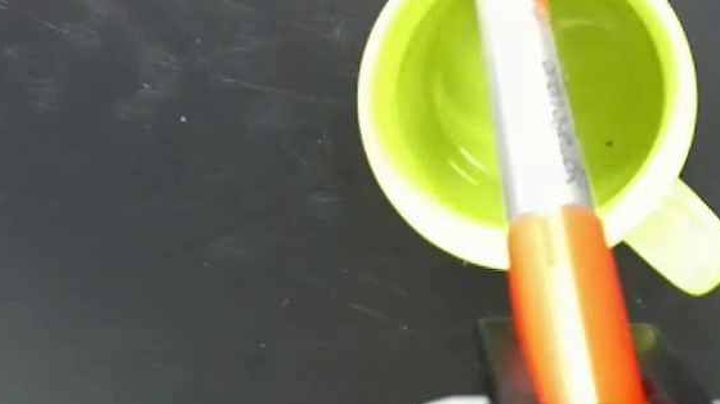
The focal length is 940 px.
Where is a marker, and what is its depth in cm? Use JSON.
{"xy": [533, 99], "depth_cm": 18.4}
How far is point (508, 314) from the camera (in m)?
0.36
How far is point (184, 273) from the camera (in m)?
0.38
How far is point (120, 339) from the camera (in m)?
0.39
